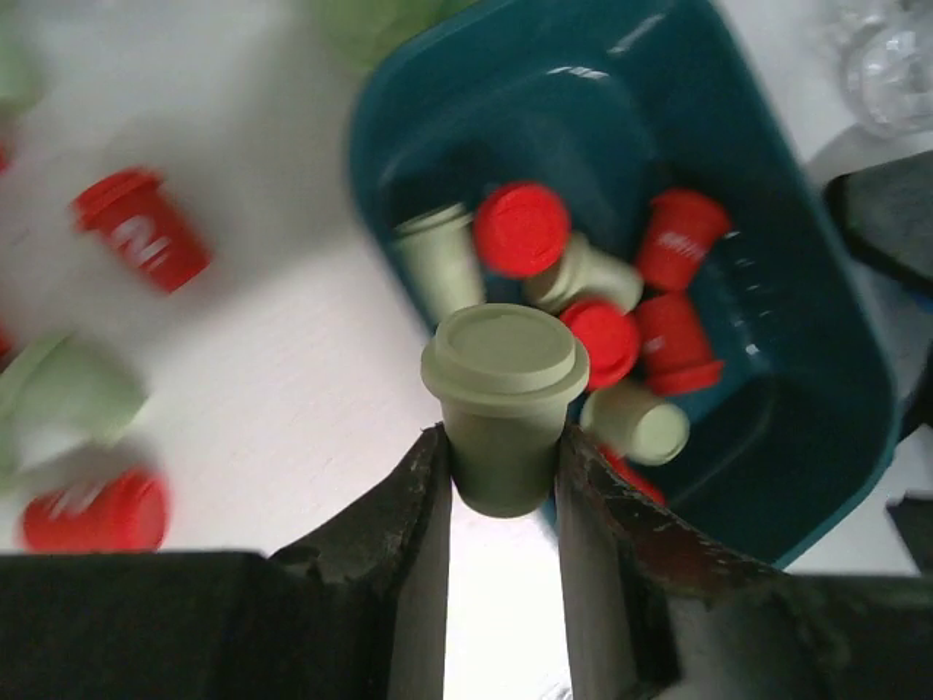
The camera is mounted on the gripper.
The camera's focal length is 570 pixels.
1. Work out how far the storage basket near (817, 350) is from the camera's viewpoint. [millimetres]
265 millimetres
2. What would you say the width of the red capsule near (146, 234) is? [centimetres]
2.9 centimetres
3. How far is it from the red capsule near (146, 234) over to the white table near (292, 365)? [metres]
0.075 metres
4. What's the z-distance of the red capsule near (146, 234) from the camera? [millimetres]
208 millimetres
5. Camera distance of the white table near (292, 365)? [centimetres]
24.6 centimetres
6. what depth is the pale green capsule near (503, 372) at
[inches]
4.5 inches
